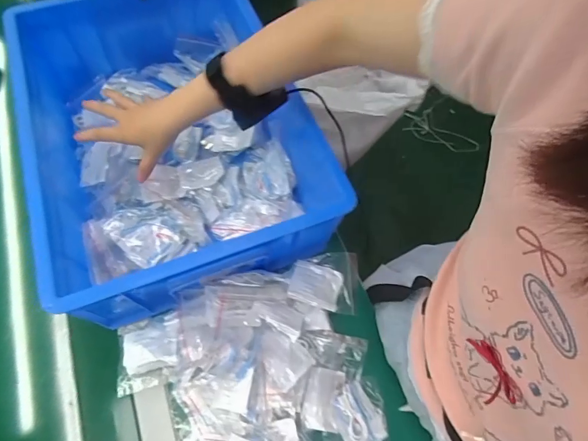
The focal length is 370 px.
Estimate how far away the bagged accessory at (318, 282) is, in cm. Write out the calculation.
Edge pixels: (287, 280), (358, 280)
True size ≈ 10.0 cm
Apparent size = 358 - 287 = 71 px
Distance from the camera = focal length * true size / apparent size = 370 * 10.0 / 71 = 52.1 cm
